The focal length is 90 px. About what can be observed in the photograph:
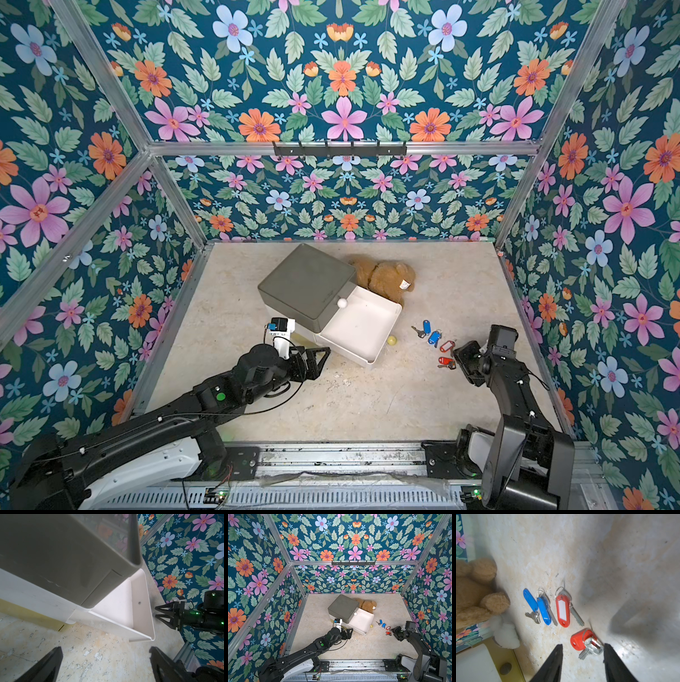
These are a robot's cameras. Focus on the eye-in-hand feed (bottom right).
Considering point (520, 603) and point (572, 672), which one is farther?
point (520, 603)

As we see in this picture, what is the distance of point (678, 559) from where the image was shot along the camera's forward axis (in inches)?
2.19

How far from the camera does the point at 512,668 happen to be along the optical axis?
332 millimetres

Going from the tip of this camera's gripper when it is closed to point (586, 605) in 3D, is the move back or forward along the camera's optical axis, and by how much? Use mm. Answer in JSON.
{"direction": "forward", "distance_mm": 19}

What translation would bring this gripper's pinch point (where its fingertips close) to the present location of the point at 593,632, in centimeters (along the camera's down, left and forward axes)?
(-0.8, -2.0, 2.2)

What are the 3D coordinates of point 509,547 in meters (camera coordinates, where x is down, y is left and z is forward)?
(-0.092, 0.112, 0.198)

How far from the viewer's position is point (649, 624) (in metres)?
0.076

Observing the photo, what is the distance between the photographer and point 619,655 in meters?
0.102

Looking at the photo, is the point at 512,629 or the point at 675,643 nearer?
the point at 675,643

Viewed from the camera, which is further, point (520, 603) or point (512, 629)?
point (512, 629)

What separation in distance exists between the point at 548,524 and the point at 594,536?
2.66 inches

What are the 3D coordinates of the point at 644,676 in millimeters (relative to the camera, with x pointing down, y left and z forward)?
(77, -80, 91)

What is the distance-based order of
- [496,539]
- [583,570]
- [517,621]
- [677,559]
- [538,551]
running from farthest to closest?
[517,621] > [496,539] > [538,551] > [583,570] > [677,559]

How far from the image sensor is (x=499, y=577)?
26.5 centimetres

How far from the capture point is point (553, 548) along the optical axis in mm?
126

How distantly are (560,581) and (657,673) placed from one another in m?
0.141

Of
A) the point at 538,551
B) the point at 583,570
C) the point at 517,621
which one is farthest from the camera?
the point at 517,621

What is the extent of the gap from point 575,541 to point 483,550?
31.4 cm

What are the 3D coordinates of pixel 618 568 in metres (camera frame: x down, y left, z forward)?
(-0.026, -0.047, 0.081)

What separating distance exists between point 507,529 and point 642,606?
24.3cm

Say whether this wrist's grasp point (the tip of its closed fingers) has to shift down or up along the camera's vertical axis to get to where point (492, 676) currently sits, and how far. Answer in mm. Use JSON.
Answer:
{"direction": "down", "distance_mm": 84}

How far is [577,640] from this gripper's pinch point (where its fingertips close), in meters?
0.042

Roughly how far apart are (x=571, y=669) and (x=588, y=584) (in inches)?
5.73

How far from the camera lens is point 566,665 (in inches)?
6.93

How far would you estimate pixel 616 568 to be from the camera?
8.2 cm

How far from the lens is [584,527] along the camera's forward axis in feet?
0.306

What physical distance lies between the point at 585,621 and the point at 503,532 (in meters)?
0.221
